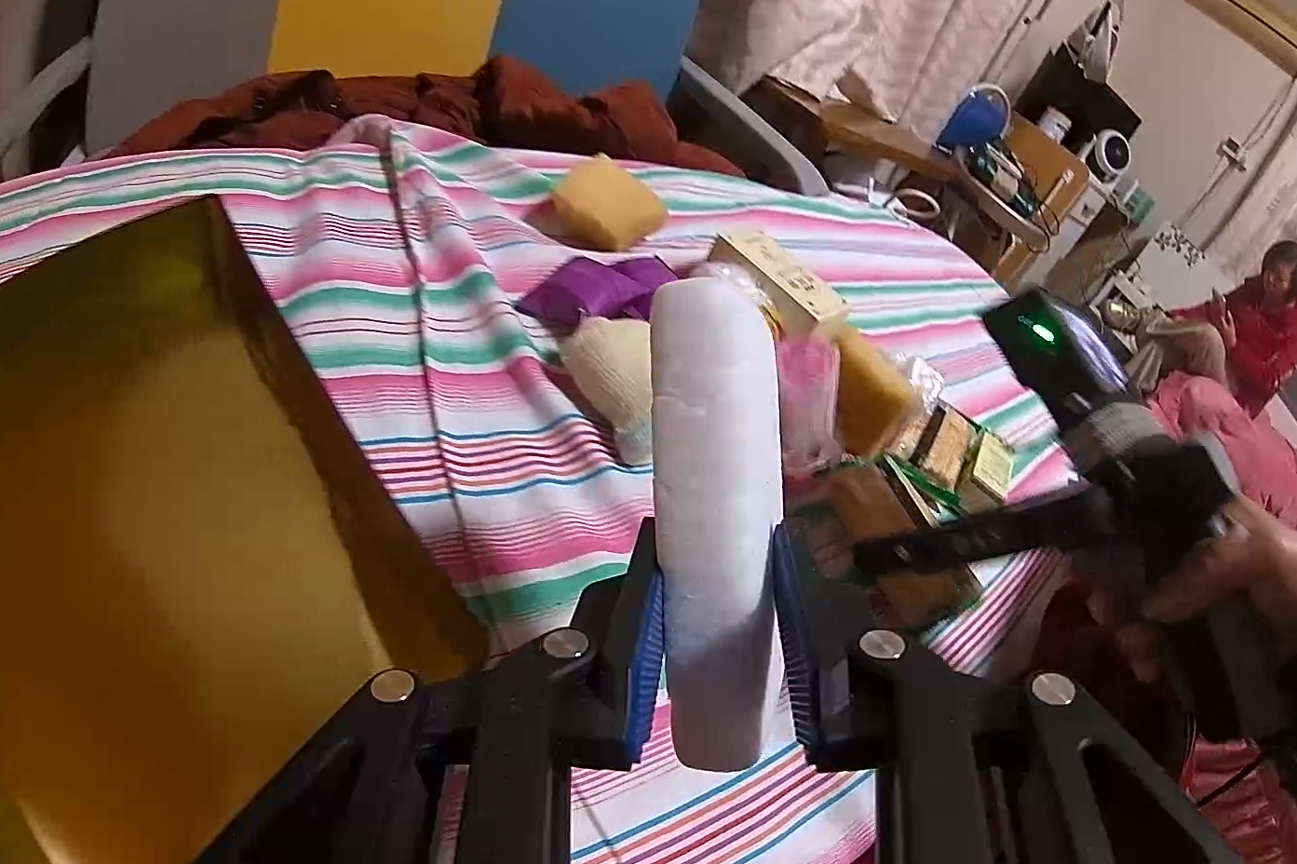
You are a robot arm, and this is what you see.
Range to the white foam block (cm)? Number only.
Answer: 10.6
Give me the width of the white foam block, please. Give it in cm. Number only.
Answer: 2.4
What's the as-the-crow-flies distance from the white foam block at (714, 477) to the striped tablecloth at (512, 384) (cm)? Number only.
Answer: 19.9
